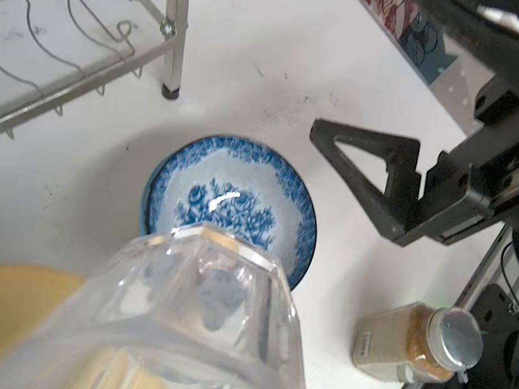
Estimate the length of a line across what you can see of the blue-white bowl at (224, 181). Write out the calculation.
Physical size ≈ 11.9 cm
Edges: (154, 171), (316, 230)
Size in pixels = √((316 - 154)² + (230 - 171)²) = 172 px
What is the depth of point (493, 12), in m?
0.155
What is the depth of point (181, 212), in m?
0.281
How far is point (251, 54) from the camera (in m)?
0.433
